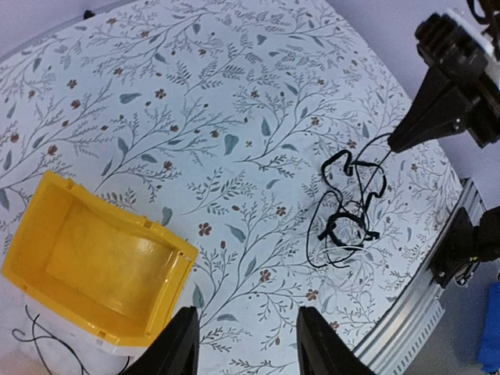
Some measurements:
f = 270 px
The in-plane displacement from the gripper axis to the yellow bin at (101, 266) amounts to 0.171 m to the left and 0.116 m down.
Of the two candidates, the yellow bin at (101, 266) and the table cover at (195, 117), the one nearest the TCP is the yellow bin.
